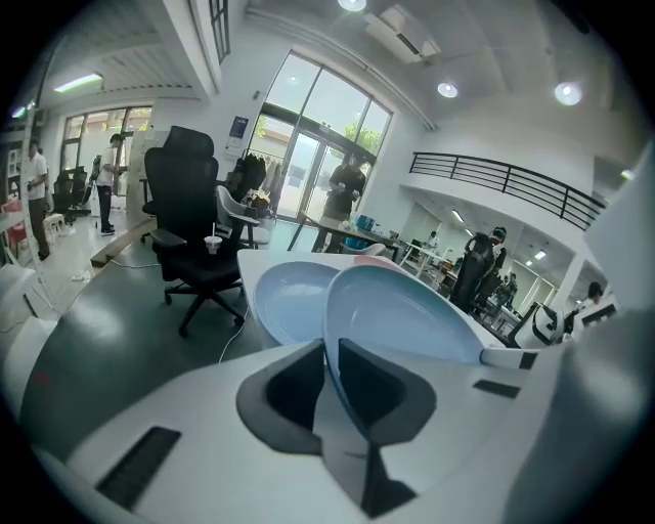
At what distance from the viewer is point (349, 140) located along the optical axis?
354.8 centimetres

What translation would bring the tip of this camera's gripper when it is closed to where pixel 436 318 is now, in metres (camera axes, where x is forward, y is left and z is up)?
(0.043, -0.118, -0.010)

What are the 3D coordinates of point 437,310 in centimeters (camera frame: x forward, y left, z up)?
(15.5, -12.9, -5.4)

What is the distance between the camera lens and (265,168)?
2822 millimetres

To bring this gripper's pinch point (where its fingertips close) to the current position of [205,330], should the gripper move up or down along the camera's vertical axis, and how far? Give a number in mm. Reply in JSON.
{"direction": "down", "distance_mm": 366}

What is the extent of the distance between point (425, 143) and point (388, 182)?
206.2 cm

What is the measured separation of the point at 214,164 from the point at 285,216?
3.311 m

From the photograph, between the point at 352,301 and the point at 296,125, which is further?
the point at 296,125

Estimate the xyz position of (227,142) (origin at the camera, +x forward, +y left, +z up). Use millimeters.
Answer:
(2331, 2033, 2489)

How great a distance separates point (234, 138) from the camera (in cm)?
235.1

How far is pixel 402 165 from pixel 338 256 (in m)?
5.472

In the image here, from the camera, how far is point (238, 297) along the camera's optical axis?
1.142 metres

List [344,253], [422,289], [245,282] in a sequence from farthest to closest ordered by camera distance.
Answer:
[344,253], [245,282], [422,289]

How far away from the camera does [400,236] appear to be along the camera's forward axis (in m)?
5.759

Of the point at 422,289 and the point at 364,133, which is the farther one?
the point at 364,133

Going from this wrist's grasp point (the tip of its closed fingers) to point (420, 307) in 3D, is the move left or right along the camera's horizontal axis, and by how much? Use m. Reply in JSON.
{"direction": "right", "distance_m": 0.099}

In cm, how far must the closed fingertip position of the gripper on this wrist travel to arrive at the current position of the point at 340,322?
1.9

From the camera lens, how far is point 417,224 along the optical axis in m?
5.859

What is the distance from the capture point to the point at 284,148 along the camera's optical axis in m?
3.105

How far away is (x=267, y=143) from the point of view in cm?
288.0

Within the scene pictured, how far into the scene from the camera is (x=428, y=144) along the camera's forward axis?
3.804 meters

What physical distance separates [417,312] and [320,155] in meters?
4.521

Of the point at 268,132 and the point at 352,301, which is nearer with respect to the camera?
the point at 352,301

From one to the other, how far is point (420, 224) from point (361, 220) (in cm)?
395.8

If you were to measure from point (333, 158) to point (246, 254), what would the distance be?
447.1 centimetres

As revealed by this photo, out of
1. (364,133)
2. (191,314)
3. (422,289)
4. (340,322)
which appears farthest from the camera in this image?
(364,133)

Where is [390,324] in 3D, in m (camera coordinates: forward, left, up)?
(0.144, -0.063, -0.061)
